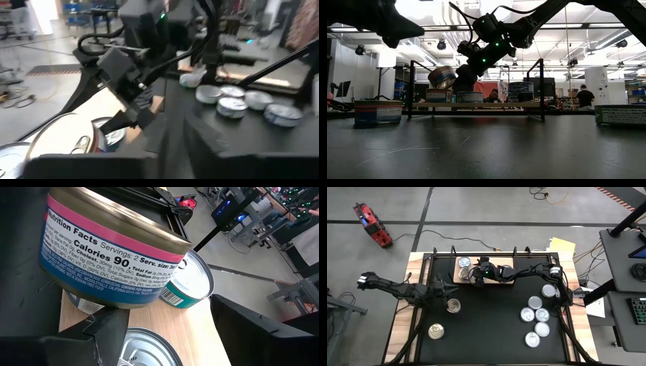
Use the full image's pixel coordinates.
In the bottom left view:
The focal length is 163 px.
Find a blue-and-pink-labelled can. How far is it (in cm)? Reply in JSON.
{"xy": [114, 252], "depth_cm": 6.7}
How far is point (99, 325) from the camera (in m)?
0.06
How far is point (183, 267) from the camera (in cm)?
21.2
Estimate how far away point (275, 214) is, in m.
2.68
